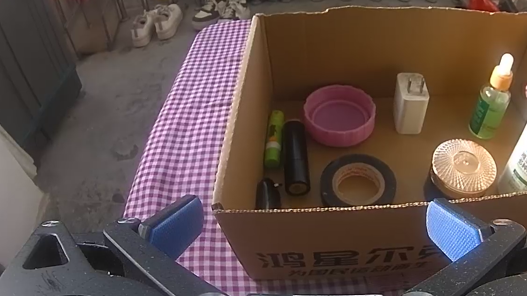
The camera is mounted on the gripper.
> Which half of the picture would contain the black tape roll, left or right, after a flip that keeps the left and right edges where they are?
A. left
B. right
B. right
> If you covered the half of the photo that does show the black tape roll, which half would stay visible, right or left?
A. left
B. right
A. left
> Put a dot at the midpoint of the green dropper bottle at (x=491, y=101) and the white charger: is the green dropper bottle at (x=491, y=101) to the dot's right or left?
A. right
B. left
A. right
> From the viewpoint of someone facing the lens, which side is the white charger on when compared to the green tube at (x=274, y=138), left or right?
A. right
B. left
B. left
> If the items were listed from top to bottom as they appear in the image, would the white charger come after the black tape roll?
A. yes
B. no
B. no
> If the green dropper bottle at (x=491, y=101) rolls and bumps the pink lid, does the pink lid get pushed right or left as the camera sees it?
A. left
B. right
A. left
